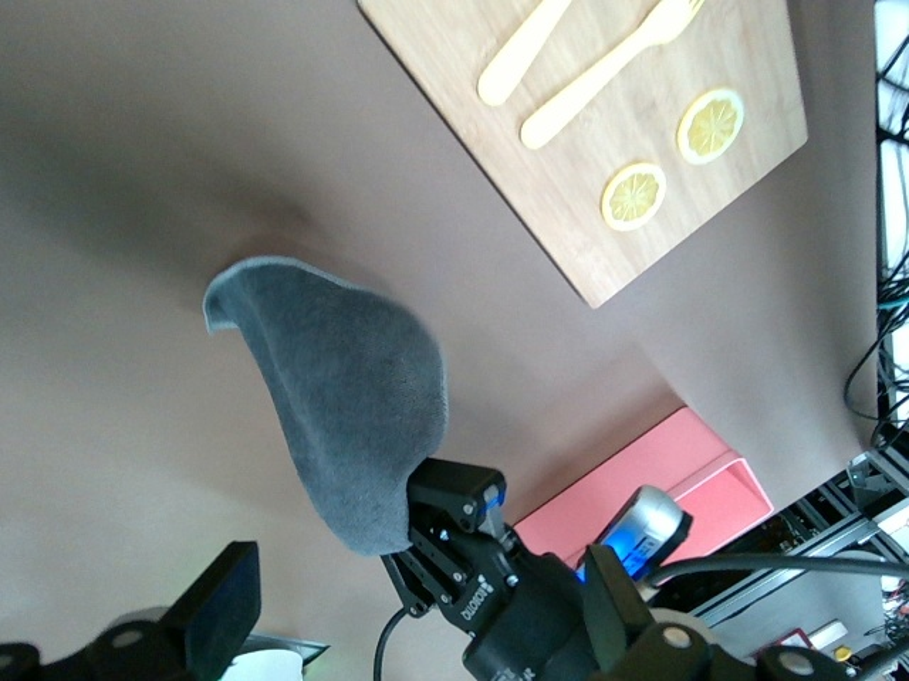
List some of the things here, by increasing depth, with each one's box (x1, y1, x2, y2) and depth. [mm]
1. wooden cutting board: [359, 0, 807, 308], 339 mm
2. wooden utensil handle: [477, 0, 571, 106], 355 mm
3. wooden utensil handle: [520, 31, 649, 149], 387 mm
4. wooden fork: [520, 0, 704, 149], 392 mm
5. lemon slice: [676, 88, 744, 165], 442 mm
6. lemon slice: [601, 163, 666, 231], 461 mm
7. pink plastic box: [516, 407, 774, 568], 711 mm

